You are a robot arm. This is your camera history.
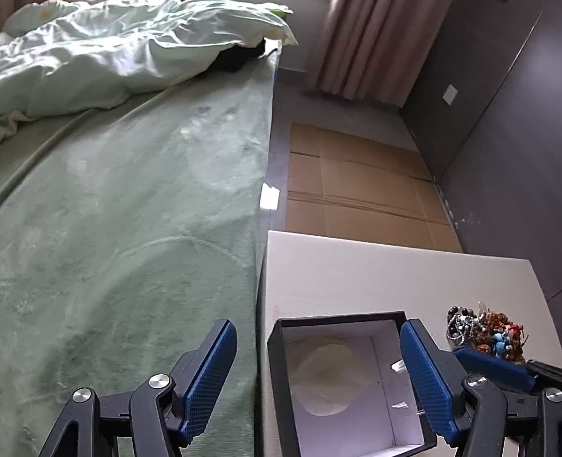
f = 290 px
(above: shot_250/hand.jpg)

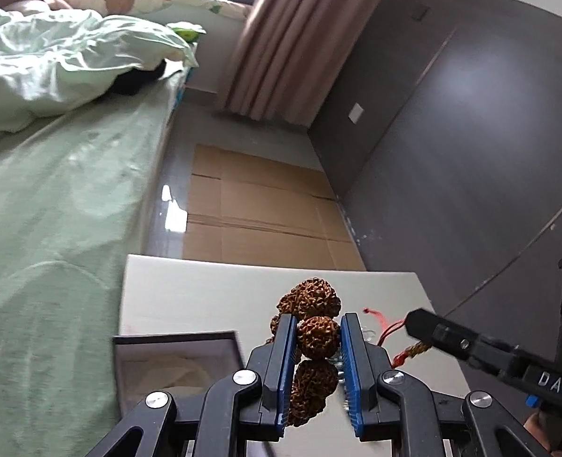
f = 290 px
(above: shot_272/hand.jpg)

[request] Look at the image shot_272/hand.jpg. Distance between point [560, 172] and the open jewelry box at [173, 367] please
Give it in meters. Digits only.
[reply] 0.814
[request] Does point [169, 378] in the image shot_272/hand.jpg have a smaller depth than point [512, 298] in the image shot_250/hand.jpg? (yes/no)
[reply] yes
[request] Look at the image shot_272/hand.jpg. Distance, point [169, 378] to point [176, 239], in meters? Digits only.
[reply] 0.716
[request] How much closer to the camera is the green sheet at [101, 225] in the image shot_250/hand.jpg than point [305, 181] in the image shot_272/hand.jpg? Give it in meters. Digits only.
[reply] 1.105
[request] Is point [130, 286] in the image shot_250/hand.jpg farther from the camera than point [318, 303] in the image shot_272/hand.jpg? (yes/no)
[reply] yes
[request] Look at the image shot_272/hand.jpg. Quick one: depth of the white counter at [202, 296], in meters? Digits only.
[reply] 0.293
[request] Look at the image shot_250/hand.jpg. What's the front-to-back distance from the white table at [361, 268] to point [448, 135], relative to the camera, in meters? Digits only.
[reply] 0.798
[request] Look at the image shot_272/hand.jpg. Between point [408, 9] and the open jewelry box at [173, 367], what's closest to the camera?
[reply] open jewelry box at [173, 367]
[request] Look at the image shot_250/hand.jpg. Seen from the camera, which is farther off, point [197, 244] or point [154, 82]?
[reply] point [154, 82]
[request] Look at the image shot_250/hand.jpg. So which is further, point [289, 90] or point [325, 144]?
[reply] point [289, 90]
